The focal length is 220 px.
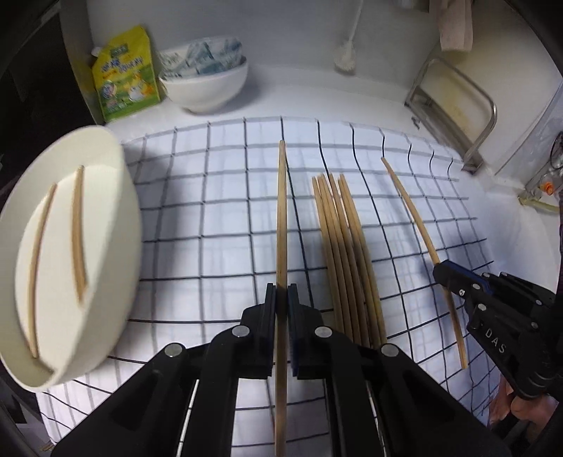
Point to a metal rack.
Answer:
(457,105)

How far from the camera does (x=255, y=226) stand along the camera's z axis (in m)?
0.204

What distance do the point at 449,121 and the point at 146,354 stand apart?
0.664m

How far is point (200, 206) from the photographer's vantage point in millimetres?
208

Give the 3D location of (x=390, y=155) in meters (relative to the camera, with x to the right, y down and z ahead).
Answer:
(0.158, -0.115, 0.267)

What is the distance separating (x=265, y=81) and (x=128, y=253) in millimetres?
378

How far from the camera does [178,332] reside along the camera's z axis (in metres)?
0.154

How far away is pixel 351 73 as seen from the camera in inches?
13.01

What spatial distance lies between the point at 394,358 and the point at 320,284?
0.127 metres

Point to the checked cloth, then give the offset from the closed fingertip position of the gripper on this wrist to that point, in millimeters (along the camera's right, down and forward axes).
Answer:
[211, 218], offset (-68, -52, 73)

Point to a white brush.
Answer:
(347, 53)

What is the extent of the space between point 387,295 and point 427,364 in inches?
3.73

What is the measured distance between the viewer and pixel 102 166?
19.1 centimetres

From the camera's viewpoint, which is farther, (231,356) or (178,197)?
(178,197)

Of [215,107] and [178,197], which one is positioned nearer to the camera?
[178,197]

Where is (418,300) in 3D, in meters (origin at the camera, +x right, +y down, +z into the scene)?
(0.145, 0.069, 0.186)

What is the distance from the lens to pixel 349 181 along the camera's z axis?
0.798ft

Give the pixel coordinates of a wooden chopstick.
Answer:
(282, 211)

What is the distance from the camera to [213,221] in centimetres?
20.3

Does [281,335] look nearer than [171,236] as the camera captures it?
Yes

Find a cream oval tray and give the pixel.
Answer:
(39, 327)

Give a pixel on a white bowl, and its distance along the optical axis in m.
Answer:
(208,88), 0.223 m

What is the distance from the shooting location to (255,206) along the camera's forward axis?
0.704 feet
